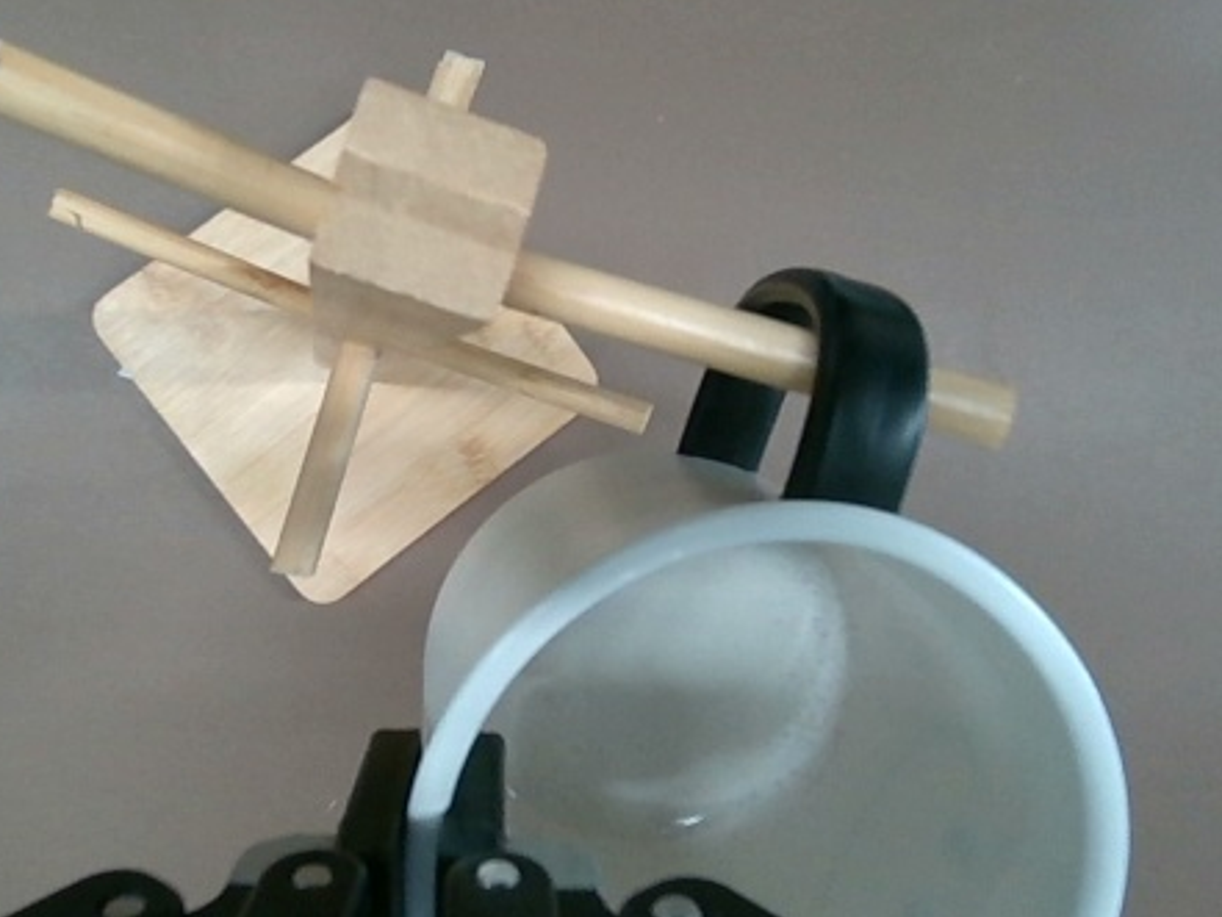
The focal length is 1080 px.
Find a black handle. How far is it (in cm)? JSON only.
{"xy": [868, 386], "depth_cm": 13.1}
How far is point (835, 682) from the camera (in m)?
0.19
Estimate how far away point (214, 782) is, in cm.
46.3
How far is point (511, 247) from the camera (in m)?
0.14
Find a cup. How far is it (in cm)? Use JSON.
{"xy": [796, 702], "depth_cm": 19.5}
